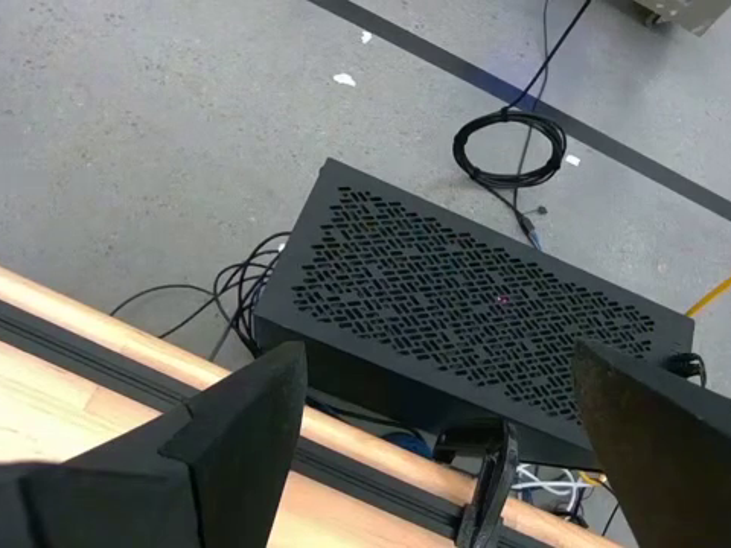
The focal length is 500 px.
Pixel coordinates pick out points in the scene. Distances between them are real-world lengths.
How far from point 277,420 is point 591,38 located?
195.4 centimetres

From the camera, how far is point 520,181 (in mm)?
1383

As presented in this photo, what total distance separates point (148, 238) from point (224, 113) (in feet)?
1.292

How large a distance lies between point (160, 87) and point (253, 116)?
249 mm

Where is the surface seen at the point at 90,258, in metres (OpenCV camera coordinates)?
(-0.639, -0.037, 1.178)

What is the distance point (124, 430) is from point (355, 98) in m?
1.280

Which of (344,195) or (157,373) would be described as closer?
(157,373)

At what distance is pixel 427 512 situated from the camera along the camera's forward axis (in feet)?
0.985

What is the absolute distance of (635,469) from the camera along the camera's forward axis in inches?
3.14

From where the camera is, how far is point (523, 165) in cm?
144.3

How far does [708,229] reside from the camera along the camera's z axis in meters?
1.526

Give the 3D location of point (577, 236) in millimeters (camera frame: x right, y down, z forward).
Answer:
(632, -111, 1434)

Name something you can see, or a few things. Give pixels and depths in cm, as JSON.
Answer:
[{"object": "black perforated box", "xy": [465, 306], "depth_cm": 66.1}]

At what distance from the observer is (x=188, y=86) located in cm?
134.4

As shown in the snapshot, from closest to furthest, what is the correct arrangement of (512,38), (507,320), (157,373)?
(157,373) < (507,320) < (512,38)

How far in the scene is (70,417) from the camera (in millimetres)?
294

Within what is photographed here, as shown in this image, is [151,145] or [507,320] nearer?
[507,320]

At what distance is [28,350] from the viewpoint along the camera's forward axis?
29.9cm
